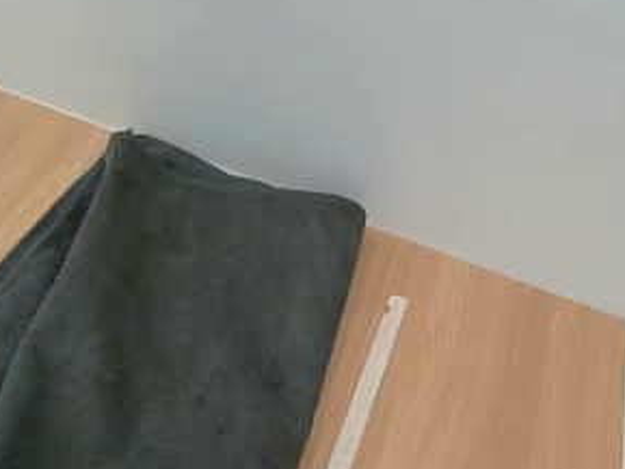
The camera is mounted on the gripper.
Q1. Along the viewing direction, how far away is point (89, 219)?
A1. 20.1 inches.

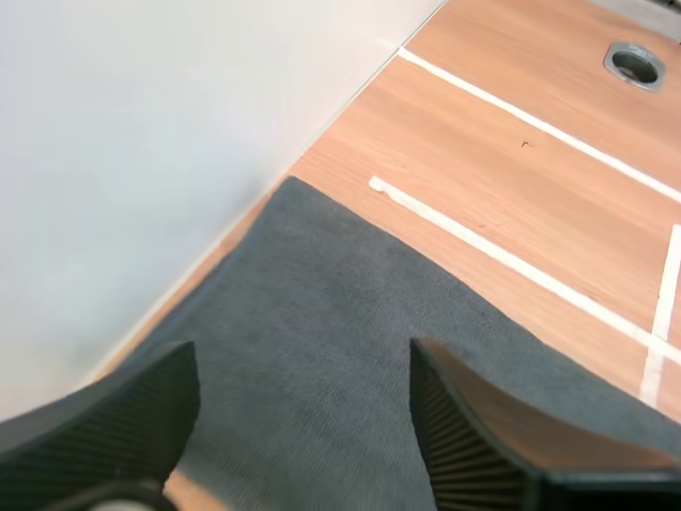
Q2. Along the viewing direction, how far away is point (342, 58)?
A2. 11.9 inches.

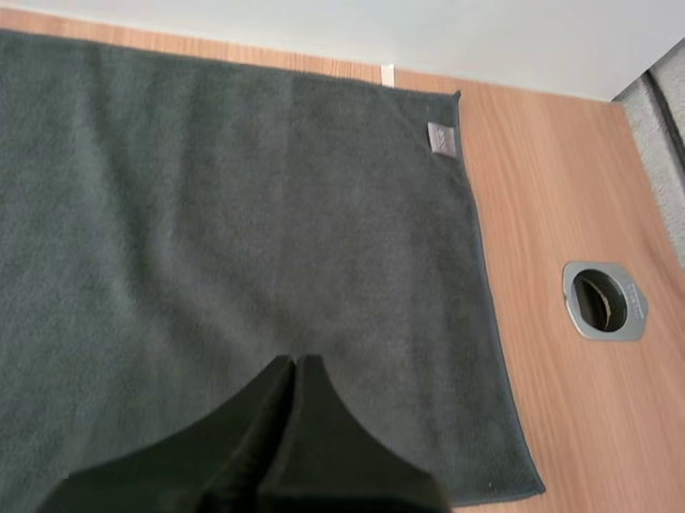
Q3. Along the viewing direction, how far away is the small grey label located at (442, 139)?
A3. 15.3 inches.

